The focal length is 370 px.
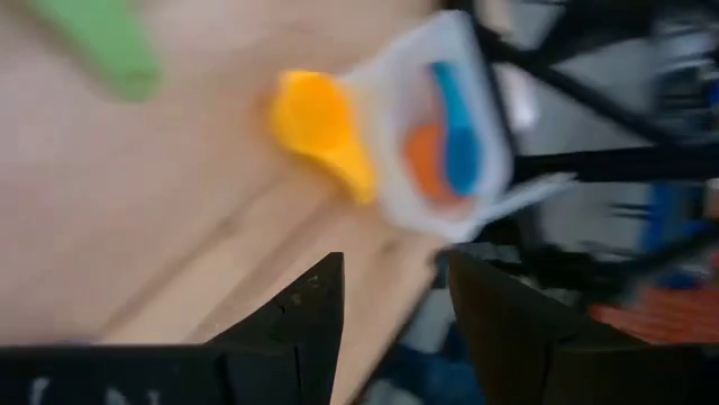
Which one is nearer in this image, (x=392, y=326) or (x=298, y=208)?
(x=298, y=208)

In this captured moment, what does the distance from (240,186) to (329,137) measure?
8.3 cm

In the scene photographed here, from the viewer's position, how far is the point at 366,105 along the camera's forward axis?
31.5cm

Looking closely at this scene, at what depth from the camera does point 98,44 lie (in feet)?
0.672

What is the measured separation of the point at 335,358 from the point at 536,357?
0.051 meters

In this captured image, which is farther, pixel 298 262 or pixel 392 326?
pixel 392 326

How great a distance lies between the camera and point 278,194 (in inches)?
12.08

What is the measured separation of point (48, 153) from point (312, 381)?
22.4cm

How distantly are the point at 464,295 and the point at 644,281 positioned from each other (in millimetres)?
668

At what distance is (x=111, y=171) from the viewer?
0.738 feet

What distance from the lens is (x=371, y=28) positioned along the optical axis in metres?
0.374

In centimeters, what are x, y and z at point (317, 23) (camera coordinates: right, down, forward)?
(-4.1, -16.6, 32.8)

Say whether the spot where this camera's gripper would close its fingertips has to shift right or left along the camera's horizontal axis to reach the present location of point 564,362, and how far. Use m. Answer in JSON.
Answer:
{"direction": "right", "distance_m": 0.020}

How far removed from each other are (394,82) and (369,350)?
0.292m

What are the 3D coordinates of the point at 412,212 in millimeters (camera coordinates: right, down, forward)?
(51, 6, 370)

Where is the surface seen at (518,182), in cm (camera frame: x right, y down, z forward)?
(23.5, -3.5, 54.6)

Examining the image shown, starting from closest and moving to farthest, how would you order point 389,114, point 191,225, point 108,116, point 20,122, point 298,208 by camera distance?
point 20,122
point 108,116
point 191,225
point 298,208
point 389,114

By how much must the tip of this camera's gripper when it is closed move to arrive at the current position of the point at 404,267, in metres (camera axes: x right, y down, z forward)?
(0.040, 0.052, 0.317)

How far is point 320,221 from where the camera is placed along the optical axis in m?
0.339

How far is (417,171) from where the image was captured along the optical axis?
1.263 feet

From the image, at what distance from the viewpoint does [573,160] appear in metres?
0.499

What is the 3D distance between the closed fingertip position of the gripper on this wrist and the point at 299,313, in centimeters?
4.8

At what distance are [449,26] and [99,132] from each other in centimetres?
29.9

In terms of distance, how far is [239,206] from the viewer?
28.3 cm

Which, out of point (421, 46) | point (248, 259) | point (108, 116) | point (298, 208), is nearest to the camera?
point (108, 116)

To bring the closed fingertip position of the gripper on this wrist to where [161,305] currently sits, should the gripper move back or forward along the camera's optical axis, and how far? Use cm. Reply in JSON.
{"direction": "forward", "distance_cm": 13.7}
